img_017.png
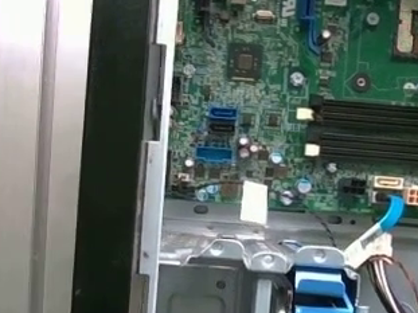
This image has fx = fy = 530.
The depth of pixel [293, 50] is 33.9 centimetres.
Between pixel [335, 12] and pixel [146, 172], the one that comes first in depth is pixel [146, 172].
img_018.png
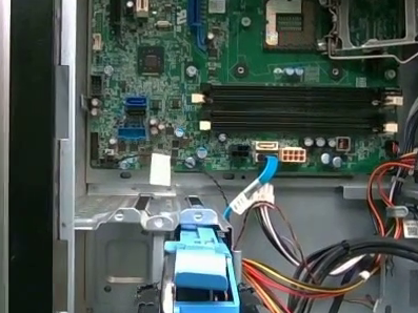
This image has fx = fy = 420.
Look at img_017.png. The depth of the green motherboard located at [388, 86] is 33.6 centimetres.
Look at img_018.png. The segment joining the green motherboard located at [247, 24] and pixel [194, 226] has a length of 20.1 centimetres.
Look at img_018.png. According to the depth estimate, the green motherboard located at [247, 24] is 33.3 centimetres from the camera.
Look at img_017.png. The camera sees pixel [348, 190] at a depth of 32.0 centimetres.
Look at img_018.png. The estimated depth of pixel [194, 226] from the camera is 18.9 centimetres.
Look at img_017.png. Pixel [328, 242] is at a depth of 34.2 centimetres.
